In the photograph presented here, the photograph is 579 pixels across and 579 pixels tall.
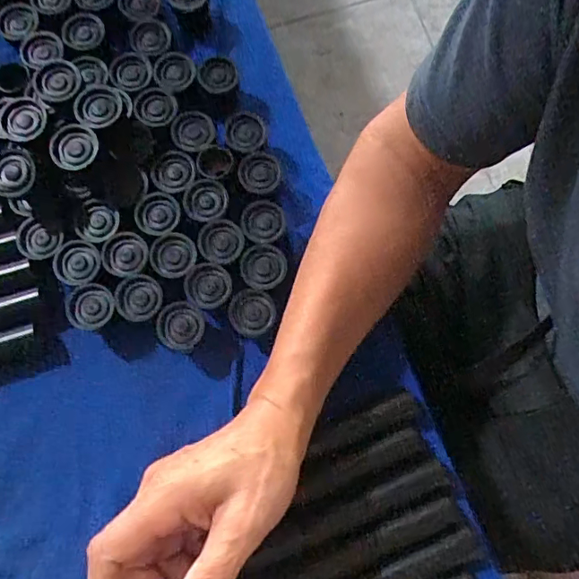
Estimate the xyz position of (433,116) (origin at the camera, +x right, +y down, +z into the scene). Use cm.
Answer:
(9.4, -11.3, 32.5)

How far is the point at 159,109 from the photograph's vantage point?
40.0cm

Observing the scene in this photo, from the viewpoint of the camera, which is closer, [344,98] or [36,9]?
[36,9]

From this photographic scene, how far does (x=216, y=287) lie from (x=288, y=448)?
0.447 ft

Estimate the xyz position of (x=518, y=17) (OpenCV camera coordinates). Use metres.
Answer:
(0.118, -0.141, 0.258)

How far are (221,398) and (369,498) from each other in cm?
13.1

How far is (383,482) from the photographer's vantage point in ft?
1.19

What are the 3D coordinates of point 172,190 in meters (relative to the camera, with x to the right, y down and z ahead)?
(-0.091, -0.077, 0.388)

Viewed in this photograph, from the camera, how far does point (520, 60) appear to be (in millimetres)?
268

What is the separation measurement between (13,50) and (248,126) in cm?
19.5

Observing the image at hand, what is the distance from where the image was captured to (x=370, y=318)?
1.206 ft

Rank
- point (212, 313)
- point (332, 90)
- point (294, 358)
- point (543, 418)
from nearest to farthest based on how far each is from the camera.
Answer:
point (294, 358) → point (212, 313) → point (543, 418) → point (332, 90)

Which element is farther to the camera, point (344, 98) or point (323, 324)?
point (344, 98)

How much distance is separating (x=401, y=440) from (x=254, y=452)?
0.446 feet

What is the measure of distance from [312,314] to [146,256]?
136 mm

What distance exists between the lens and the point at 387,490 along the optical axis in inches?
14.25

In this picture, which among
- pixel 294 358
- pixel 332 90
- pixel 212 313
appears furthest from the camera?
pixel 332 90

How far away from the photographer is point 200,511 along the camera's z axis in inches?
10.42

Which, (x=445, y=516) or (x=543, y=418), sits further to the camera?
(x=543, y=418)

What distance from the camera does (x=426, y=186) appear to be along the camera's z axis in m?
0.35

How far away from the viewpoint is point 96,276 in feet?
1.22

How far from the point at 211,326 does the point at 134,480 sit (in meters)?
0.14

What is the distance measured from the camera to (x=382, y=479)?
36.3 centimetres
